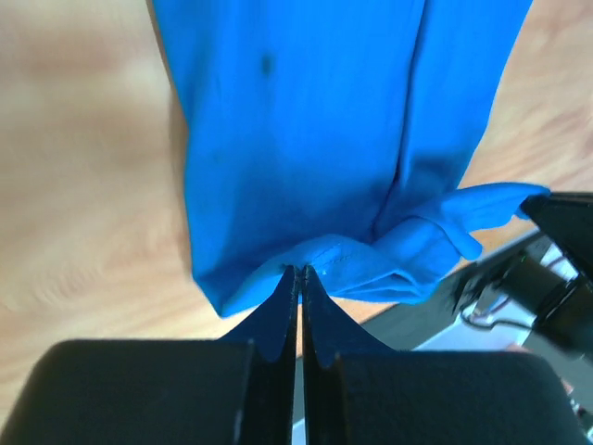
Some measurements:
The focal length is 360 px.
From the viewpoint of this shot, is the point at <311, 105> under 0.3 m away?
Yes
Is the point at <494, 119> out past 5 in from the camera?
Yes
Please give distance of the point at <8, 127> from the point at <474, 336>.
Approx. 642 mm
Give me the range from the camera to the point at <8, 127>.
Approx. 126 mm
